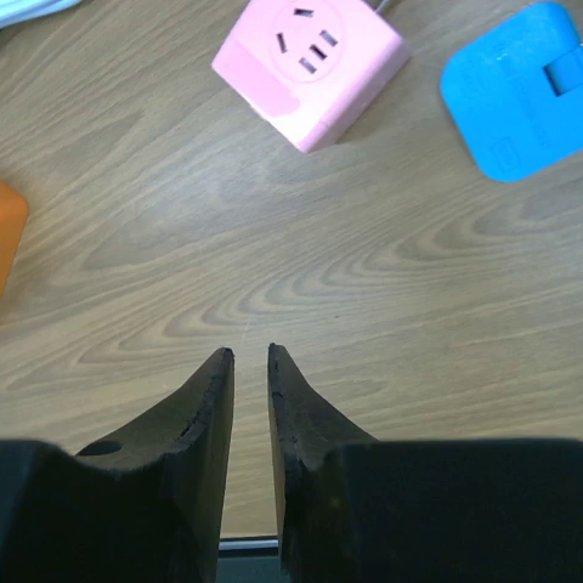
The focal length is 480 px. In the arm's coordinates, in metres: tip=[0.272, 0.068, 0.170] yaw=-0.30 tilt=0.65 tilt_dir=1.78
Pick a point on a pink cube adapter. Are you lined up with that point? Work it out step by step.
Pink cube adapter: pixel (309, 61)
Spot straight below the gripper: (345, 255)
Error right in the image ≈ -0.005 m
Error up in the image ≈ 0.094 m
Image right, in the arm's axes = (cos(yaw), sin(yaw)) = (cos(-0.30), sin(-0.30)) = (0.955, -0.296)
Image up, in the arm's axes = (-sin(yaw), cos(yaw)) = (0.296, 0.955)
Move = error right * image right + error up * image up = -0.005 * (0.955, -0.296) + 0.094 * (0.296, 0.955) = (0.023, 0.091) m
Goal = tip + move = (0.272, 0.068) + (0.023, 0.091) = (0.295, 0.159) m
Distance to move = sqrt(0.023^2 + 0.091^2) = 0.094 m
Lined up (within 0.02 m)? 0.094 >= 0.02, so no
